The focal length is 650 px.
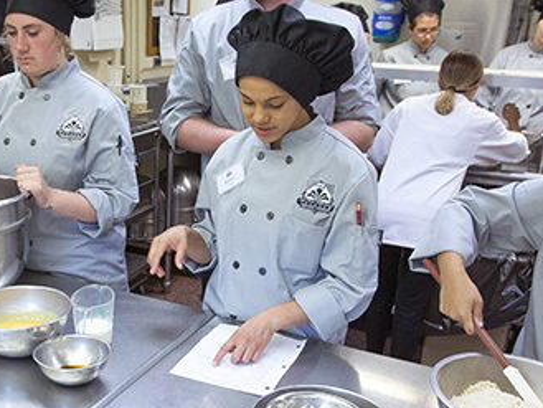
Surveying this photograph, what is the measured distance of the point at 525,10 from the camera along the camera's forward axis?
5828 millimetres

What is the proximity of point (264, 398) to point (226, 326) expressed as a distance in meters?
0.44

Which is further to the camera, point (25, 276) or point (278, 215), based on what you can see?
point (25, 276)

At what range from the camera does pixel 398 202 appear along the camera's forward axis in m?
2.84

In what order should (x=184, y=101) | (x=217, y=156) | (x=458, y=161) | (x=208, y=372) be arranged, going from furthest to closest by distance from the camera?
(x=458, y=161) > (x=184, y=101) > (x=217, y=156) > (x=208, y=372)

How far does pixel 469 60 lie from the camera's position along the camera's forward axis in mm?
2748

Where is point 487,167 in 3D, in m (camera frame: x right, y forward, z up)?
(0.92, 2.99, 0.15)

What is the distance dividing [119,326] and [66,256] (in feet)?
1.42

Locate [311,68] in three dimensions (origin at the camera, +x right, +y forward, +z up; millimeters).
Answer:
(81, 1511, 298)

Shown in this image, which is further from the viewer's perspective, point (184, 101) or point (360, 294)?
point (184, 101)

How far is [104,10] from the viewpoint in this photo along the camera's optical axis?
4.40 metres

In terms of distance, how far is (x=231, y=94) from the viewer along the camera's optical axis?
2.19m

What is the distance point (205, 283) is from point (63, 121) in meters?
0.64

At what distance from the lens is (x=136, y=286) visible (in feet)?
13.0

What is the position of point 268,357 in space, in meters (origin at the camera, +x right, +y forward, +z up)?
(-0.01, 1.47, -0.35)

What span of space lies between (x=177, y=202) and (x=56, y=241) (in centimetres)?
215

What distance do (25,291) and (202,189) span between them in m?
0.54

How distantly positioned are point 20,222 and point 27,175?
0.44 ft

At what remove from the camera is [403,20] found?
6379 mm

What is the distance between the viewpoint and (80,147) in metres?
1.90

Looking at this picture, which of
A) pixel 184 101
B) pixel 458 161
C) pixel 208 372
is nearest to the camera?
pixel 208 372

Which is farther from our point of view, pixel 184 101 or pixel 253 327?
pixel 184 101

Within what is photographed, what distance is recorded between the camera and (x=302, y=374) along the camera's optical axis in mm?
1414
